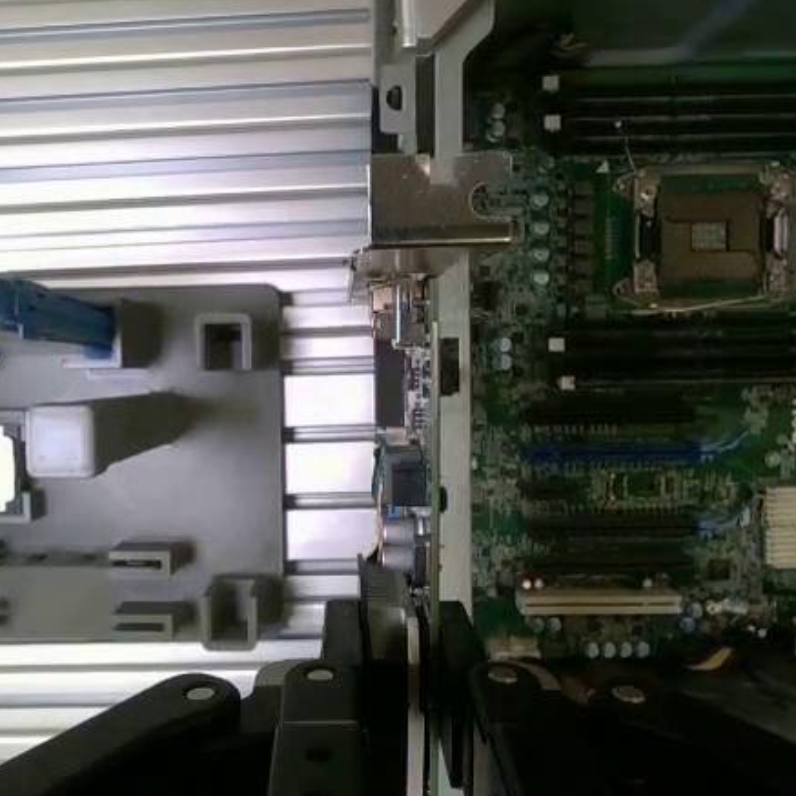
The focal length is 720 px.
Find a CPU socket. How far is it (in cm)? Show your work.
Pixel: (716, 224)
Opposite edges: (713, 164), (713, 301)
Size in the image = 301 − 164 = 137 px
Actual size ≈ 7.3 cm
Depth = focal length × actual size ÷ size in the image = 720 × 7.3 ÷ 137 = 38.4 cm
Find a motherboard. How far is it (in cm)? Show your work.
Pixel: (700, 316)
Opposite edges: (696, 69), (701, 648)
Size in the image = √((701 − 696)² + (648 − 69)²) = 579 px
Actual size ≈ 31.1 cm
Depth = focal length × actual size ÷ size in the image = 720 × 31.1 ÷ 579 = 38.7 cm
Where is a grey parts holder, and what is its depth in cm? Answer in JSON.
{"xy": [137, 532], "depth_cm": 42.3}
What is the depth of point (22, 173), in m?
0.43
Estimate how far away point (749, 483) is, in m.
0.39
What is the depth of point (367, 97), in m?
0.41
